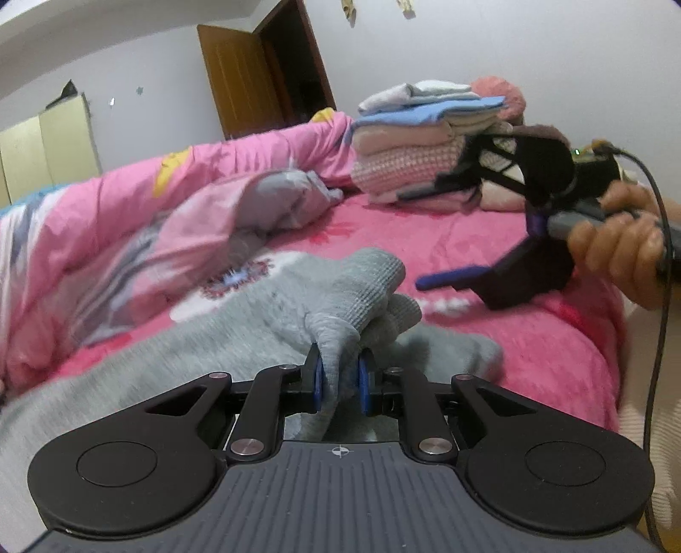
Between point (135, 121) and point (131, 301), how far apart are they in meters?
2.260

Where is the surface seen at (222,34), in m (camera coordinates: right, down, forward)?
(-0.925, -1.901, 1.801)

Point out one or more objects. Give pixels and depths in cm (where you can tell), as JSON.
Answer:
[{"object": "brown door", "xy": [264, 77], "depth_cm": 224.4}, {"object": "pink bed cover", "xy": [490, 255]}, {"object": "pale yellow cabinet", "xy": [47, 153]}, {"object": "crumpled pink quilt", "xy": [128, 221], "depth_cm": 45.7}, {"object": "grey knit garment", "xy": [238, 340]}]

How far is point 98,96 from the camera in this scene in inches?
62.71

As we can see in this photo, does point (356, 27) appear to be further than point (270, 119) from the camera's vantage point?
No

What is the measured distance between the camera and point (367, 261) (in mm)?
158

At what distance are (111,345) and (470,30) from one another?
1.651 meters

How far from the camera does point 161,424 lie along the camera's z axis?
6.2cm

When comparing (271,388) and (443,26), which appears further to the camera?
(443,26)

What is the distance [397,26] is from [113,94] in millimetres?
2098

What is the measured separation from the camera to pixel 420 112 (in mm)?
439

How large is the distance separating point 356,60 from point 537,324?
1.942 meters

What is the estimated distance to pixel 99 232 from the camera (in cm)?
41.3

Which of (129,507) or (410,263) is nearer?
(129,507)

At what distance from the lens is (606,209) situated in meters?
0.155

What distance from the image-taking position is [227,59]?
1890mm

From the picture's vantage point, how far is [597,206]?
0.542ft

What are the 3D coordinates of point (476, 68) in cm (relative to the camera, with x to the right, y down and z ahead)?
(60.6, -94.7, 110.8)
